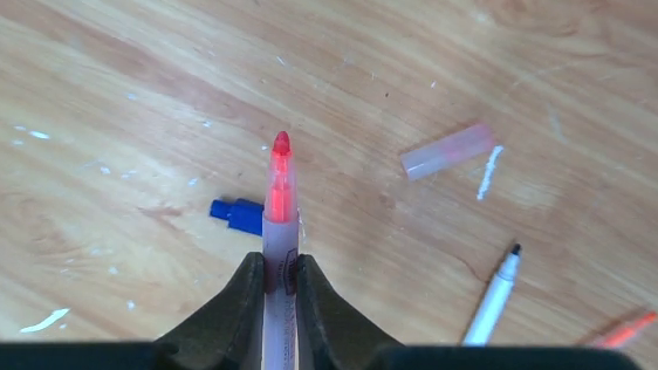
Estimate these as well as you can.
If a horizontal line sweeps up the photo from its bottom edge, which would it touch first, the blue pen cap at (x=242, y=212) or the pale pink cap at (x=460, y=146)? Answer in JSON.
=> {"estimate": "the blue pen cap"}
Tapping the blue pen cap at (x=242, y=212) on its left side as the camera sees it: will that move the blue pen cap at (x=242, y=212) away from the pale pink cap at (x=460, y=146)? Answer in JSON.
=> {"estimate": "no"}
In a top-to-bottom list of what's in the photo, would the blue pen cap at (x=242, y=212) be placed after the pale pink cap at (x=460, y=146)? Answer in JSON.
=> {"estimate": "yes"}
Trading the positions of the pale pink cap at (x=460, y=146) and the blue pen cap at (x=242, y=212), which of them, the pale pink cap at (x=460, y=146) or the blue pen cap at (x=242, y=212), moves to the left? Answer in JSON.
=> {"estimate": "the pale pink cap"}
